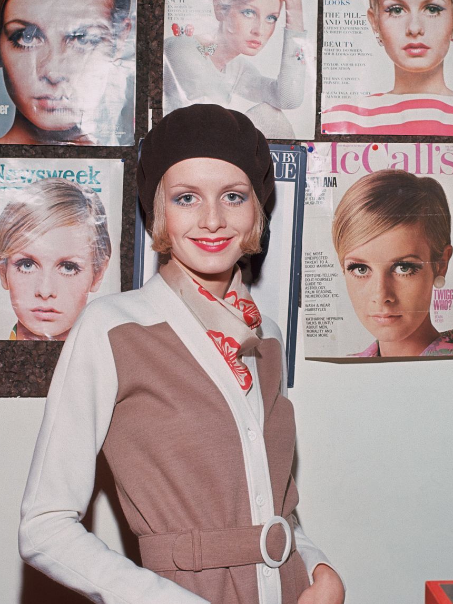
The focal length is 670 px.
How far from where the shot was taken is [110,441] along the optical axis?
110 cm

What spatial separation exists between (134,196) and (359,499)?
860mm

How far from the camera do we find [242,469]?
109 centimetres

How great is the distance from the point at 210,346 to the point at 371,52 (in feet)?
2.68

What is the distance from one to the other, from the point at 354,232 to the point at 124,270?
1.73ft

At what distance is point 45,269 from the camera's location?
1.48 metres

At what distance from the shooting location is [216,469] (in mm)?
1072

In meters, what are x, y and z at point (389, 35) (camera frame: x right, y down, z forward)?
(0.37, -0.60, 1.51)

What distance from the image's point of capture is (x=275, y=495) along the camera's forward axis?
112cm

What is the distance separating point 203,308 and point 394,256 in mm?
580

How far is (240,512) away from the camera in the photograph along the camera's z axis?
108 cm

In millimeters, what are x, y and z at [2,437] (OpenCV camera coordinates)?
(-501, 304, 1498)

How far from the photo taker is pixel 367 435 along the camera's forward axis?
1.55 m

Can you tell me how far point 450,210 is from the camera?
1.55 meters

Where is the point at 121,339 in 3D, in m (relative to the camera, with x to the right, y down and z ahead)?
(-0.17, 0.06, 1.08)

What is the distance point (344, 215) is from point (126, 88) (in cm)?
56

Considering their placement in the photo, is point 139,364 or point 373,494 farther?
point 373,494

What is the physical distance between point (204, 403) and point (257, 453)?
0.39ft

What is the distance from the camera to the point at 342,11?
1501 mm

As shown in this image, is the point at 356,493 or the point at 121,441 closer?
the point at 121,441

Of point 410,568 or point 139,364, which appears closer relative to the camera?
point 139,364
